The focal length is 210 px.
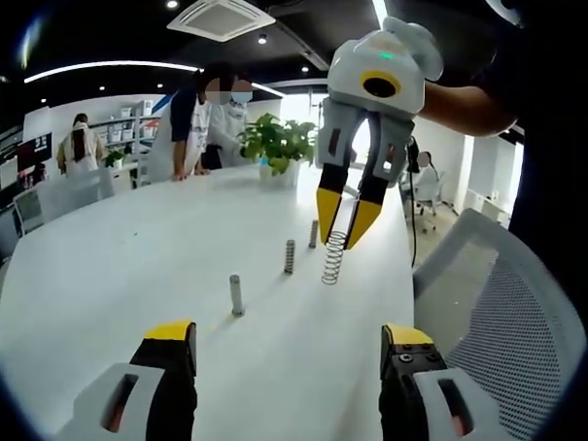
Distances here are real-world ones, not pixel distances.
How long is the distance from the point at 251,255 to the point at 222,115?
127.6 centimetres

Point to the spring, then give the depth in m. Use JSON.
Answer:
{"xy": [332, 257], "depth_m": 0.179}

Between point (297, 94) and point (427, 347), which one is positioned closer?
point (427, 347)

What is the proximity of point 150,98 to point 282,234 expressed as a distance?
5272 millimetres

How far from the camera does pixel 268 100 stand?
15.887ft

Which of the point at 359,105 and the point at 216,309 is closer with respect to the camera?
the point at 359,105

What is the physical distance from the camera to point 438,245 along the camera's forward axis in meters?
0.303

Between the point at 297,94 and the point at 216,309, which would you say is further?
the point at 297,94

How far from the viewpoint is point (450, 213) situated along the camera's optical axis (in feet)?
11.922

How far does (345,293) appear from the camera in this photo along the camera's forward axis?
282mm

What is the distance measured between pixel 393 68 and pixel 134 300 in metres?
0.382

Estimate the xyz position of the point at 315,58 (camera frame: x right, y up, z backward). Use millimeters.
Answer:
(432, 3255, -3152)

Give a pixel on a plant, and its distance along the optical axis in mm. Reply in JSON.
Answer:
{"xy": [277, 140], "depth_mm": 794}

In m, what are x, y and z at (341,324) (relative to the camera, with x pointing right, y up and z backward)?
(0.060, -0.129, -0.226)

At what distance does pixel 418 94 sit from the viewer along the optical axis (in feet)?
0.337

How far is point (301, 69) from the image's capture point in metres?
3.843

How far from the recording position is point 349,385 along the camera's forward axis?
5.80 inches

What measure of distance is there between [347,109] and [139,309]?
0.340 metres

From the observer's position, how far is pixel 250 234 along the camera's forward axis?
44.5 centimetres
